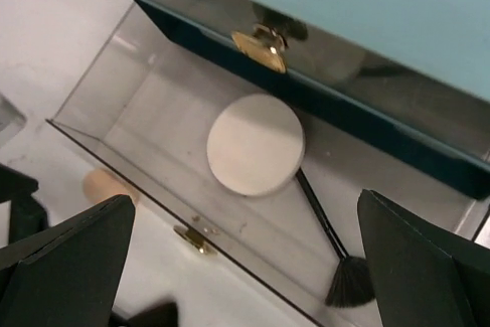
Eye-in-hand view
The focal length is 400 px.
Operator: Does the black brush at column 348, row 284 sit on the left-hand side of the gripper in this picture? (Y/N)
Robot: N
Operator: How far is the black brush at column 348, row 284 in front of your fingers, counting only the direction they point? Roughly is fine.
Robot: Estimated 3 cm.
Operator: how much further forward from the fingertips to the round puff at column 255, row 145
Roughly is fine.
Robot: Roughly 14 cm ahead of the tips.
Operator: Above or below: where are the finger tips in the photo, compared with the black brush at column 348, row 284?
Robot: In the photo, the finger tips are above the black brush at column 348, row 284.
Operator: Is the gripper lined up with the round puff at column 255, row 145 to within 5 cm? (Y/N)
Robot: N
